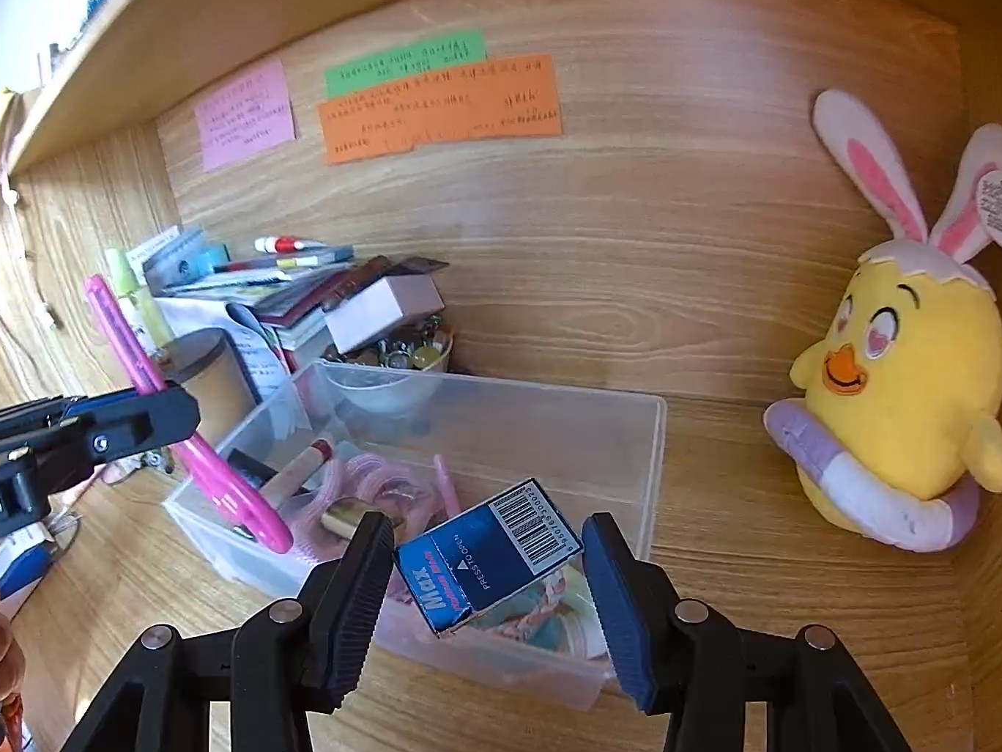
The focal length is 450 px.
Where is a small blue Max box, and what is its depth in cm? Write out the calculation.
Position in the image: (511, 540)
Edges: (412, 595), (560, 514)
Span in pixels = sqrt((560 - 412)^2 + (595 - 514)^2) = 169 px
Real span: about 4.6 cm
Distance = focal length * real span / span in pixels = 450 * 4.6 / 169 = 12.2 cm
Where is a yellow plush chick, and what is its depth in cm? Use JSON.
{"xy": [865, 411], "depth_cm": 17.3}
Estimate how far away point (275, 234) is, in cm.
41.3
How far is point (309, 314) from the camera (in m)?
0.35
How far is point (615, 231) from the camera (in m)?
0.30
